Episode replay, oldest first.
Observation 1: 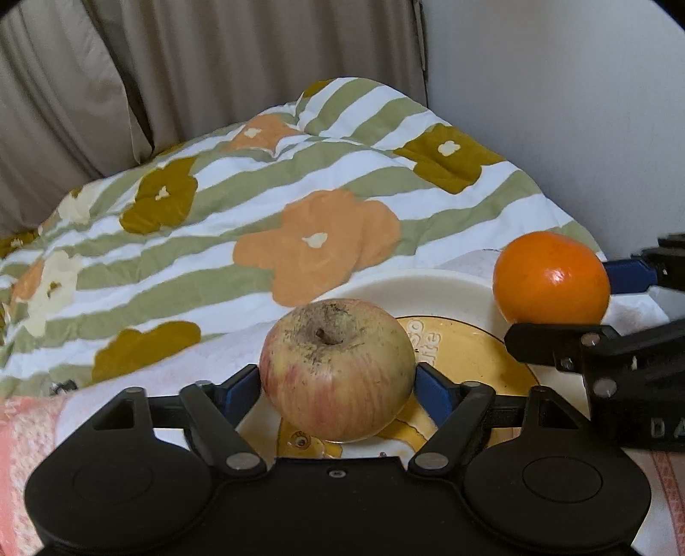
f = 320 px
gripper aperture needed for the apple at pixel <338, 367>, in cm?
around 6.4cm
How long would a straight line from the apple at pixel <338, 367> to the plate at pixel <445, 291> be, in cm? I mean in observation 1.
around 10.5cm
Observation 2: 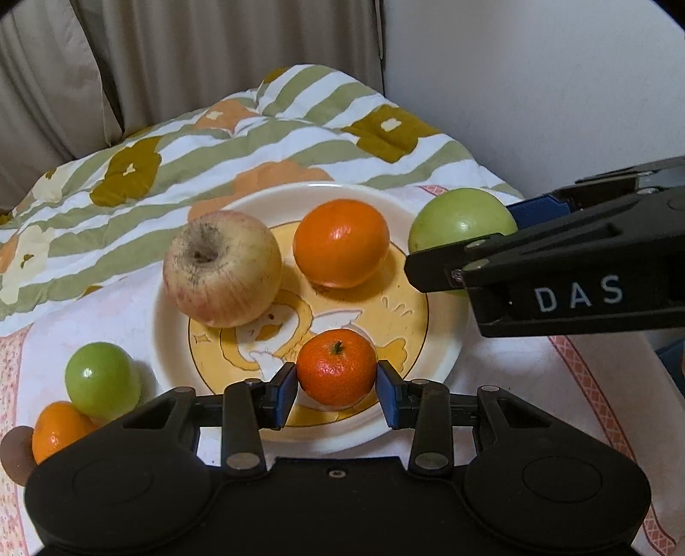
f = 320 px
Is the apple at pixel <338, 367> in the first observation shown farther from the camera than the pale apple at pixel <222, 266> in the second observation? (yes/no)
no
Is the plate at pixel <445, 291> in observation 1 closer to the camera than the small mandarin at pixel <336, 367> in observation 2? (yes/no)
no
